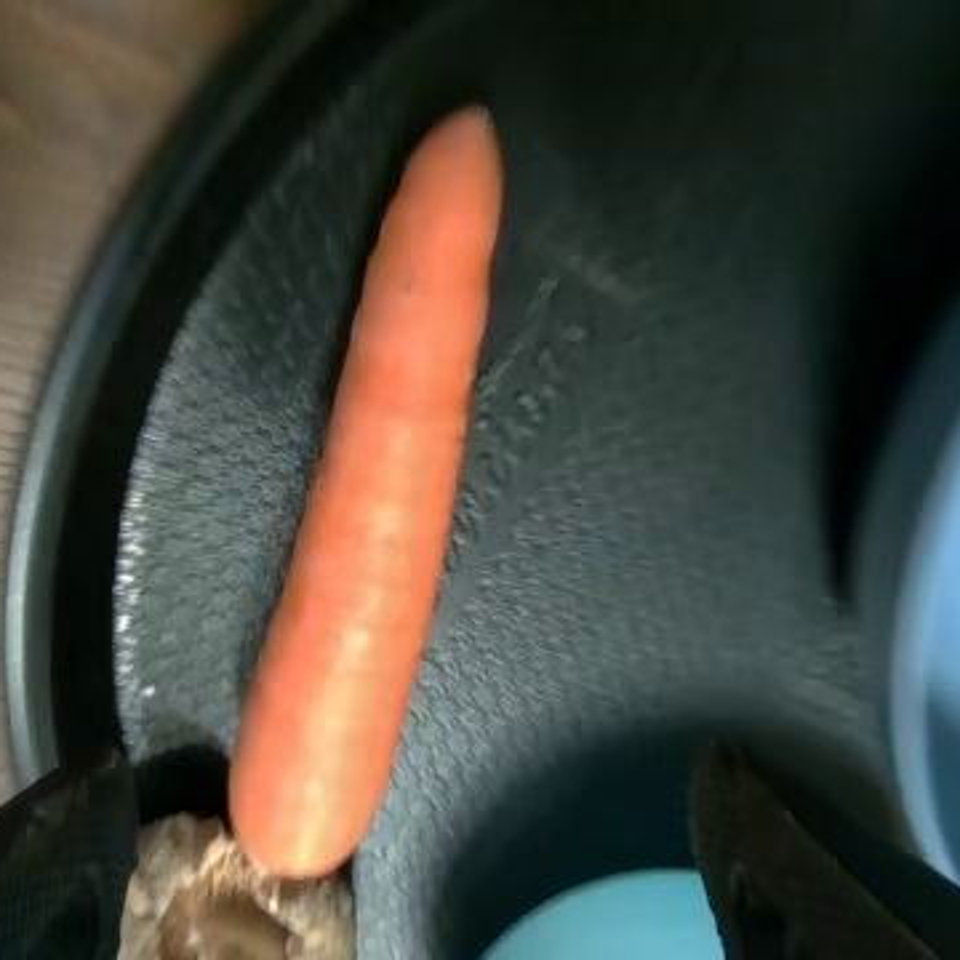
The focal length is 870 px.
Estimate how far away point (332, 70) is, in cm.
14.4
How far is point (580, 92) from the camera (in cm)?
15.1
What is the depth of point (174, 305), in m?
0.153
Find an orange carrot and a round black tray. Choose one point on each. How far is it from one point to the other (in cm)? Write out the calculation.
Orange carrot: pixel (348, 630), depth ≈ 15.4 cm
Round black tray: pixel (780, 156), depth ≈ 15.7 cm
Gap in the image plane ≈ 11.6 cm
Depth gap = 15.7 − 15.4 = 0.3 cm
Straight-line distance = √(gap in the image plane² + depth gap²) = √(11.6² + 0.3²) = 11.6 cm
